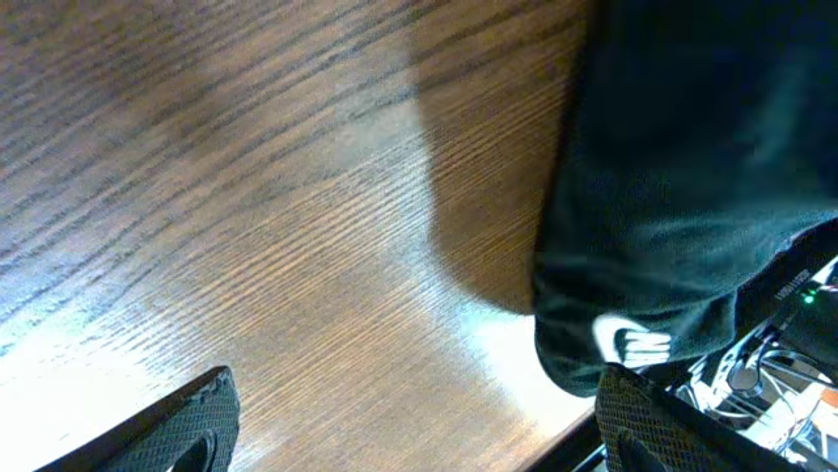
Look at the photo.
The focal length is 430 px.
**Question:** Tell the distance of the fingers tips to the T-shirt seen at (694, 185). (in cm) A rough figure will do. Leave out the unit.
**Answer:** 12

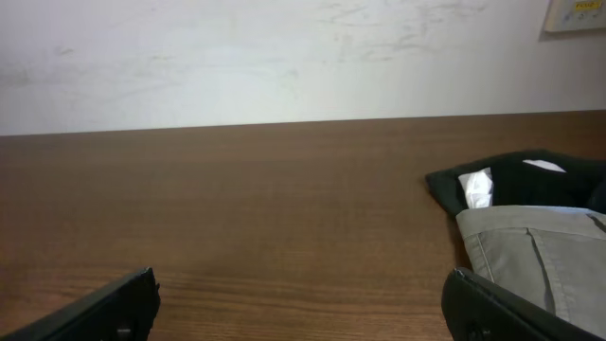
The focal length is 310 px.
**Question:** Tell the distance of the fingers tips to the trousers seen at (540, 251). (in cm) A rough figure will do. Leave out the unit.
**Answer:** 27

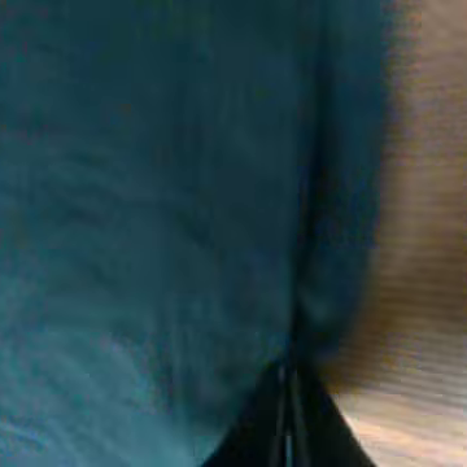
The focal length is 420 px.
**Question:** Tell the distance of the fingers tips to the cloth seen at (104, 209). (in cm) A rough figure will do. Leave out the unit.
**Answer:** 6

